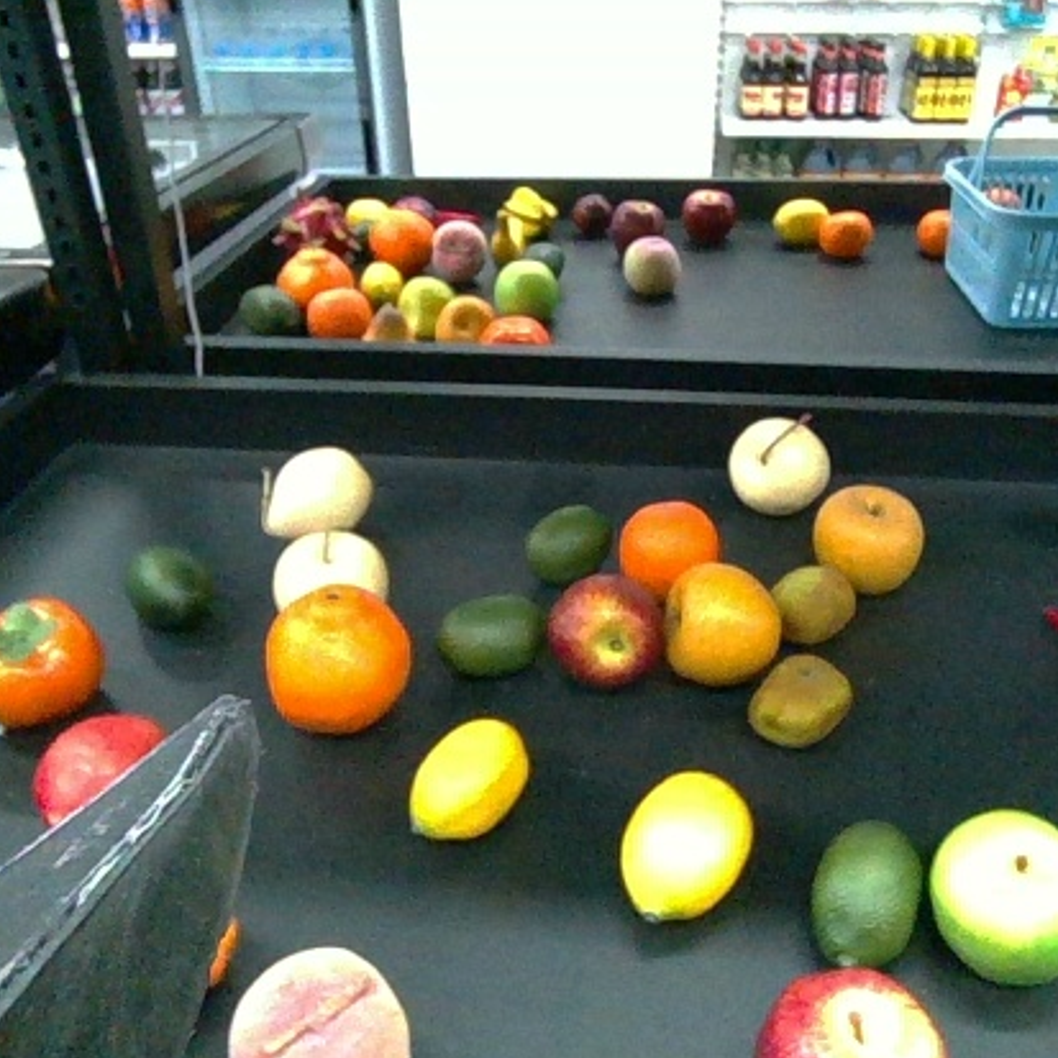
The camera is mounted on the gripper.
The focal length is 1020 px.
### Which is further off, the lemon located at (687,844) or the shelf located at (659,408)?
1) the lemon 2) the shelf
2) the shelf

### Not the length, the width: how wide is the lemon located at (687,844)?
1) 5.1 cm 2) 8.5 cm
2) 8.5 cm

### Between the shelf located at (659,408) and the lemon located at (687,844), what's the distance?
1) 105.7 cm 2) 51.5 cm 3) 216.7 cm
2) 51.5 cm

